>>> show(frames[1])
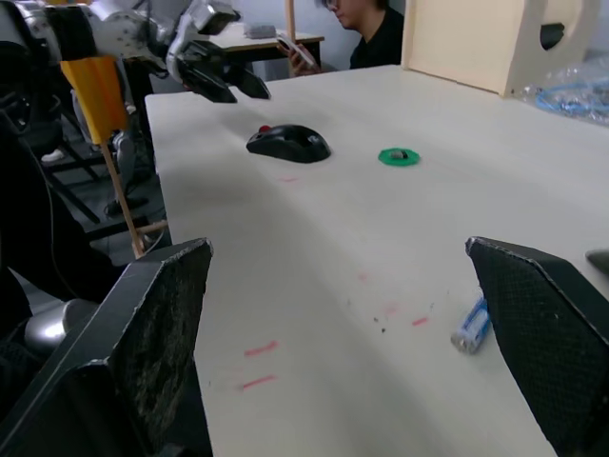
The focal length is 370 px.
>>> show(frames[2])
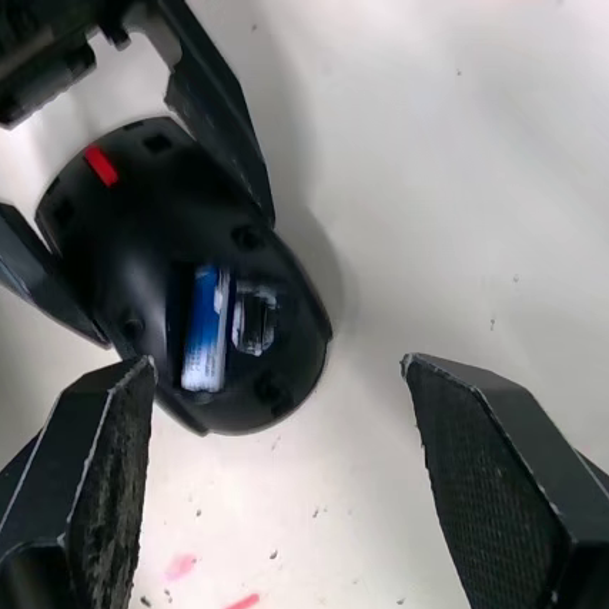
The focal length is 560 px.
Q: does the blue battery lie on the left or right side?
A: left
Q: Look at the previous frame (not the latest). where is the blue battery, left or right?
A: right
